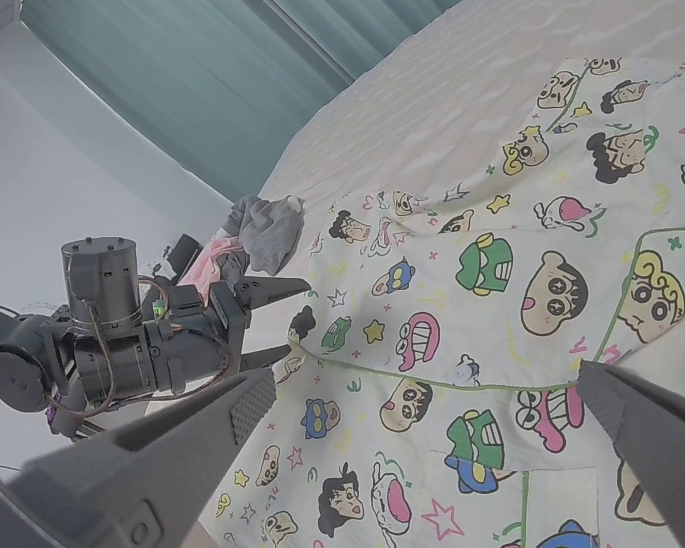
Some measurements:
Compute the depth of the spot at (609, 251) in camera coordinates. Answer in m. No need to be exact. 0.16 m.
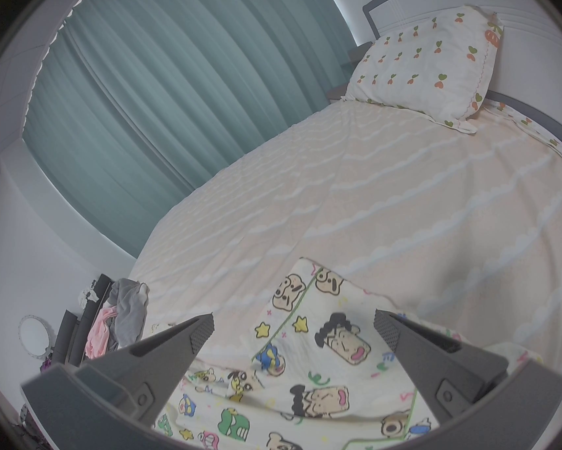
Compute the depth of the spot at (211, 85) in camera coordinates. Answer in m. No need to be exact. 0.93 m.
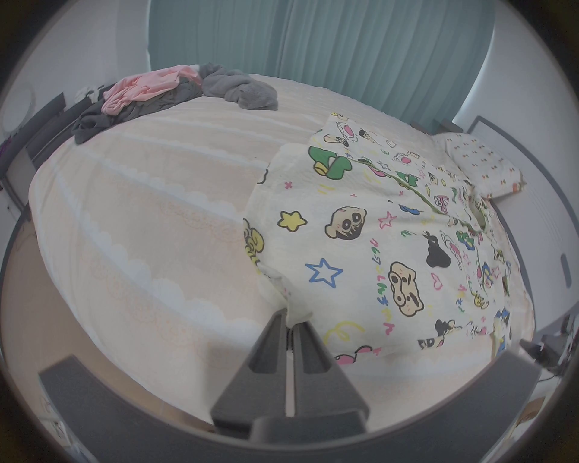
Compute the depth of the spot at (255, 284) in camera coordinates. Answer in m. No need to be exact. 0.10 m.
